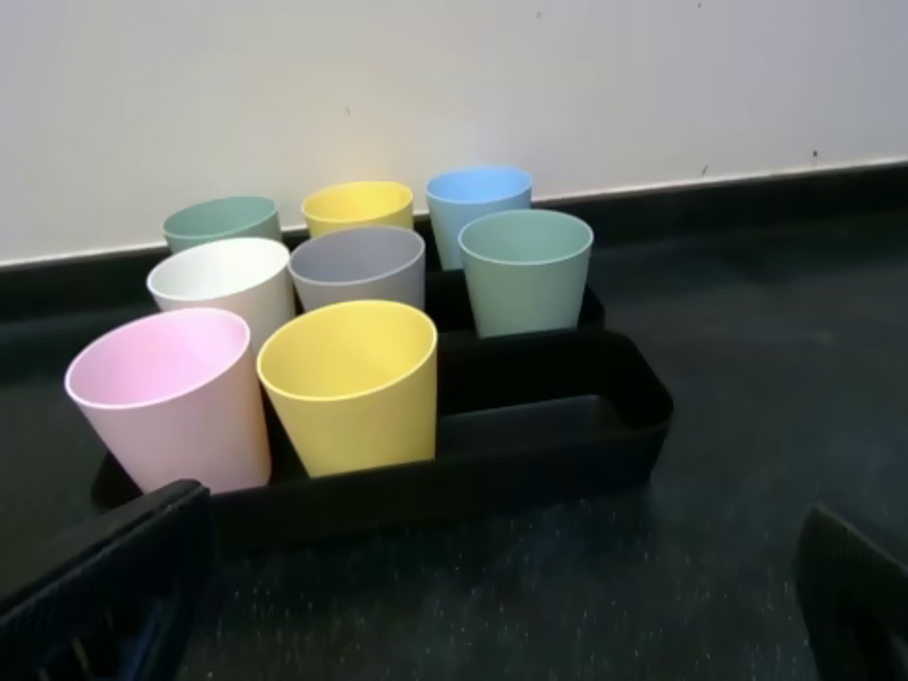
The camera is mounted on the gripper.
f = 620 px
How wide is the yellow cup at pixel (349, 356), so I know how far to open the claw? approximately 6.4cm
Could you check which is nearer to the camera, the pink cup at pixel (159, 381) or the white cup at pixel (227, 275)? the pink cup
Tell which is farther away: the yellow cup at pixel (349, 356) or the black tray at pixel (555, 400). the black tray
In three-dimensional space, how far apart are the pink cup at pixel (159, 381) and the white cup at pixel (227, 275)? approximately 9.4cm
